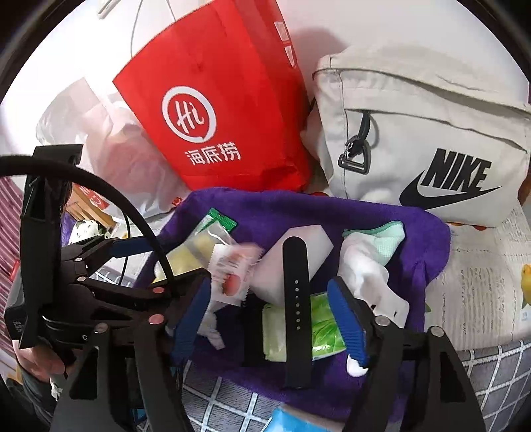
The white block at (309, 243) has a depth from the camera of 0.181 m.
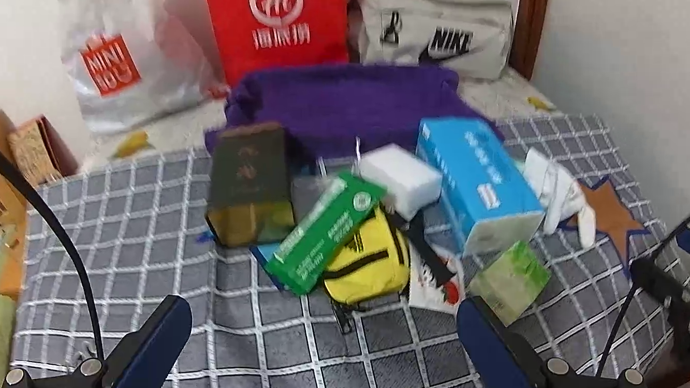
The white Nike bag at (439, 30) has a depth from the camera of 0.477 m.
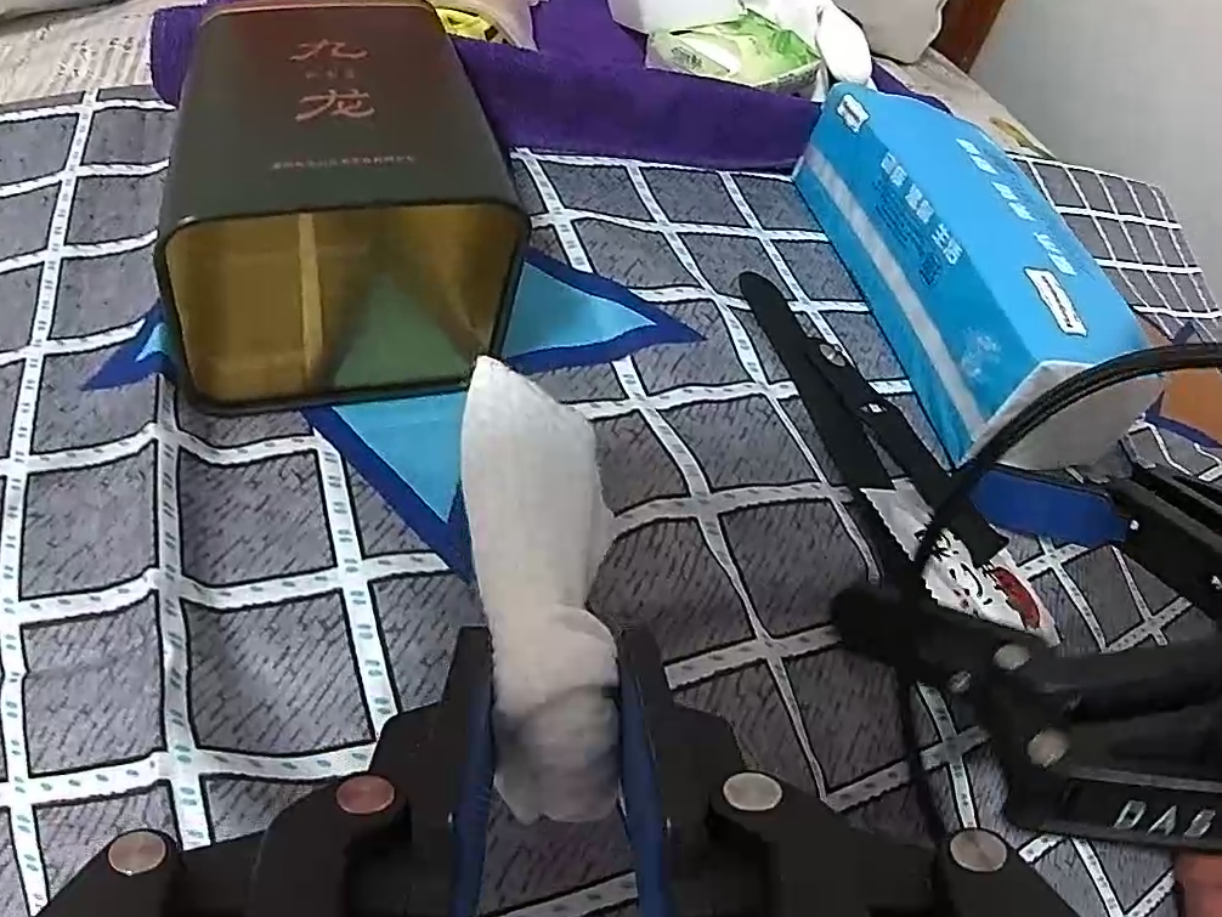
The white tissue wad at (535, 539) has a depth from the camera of 0.127 m.
